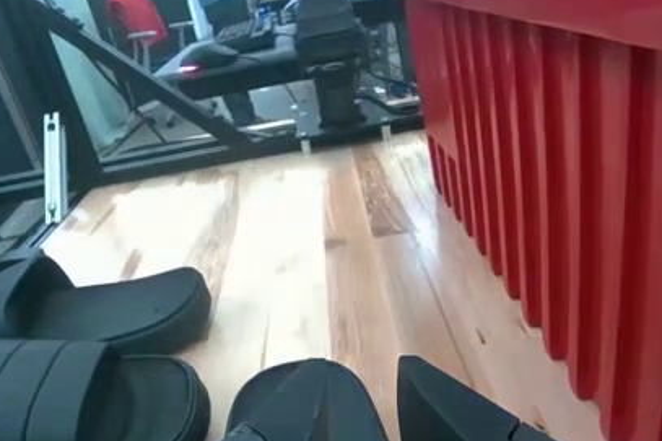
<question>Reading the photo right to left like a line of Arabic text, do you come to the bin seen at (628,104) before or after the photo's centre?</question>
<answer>before</answer>
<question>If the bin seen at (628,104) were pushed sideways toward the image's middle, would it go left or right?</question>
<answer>left</answer>
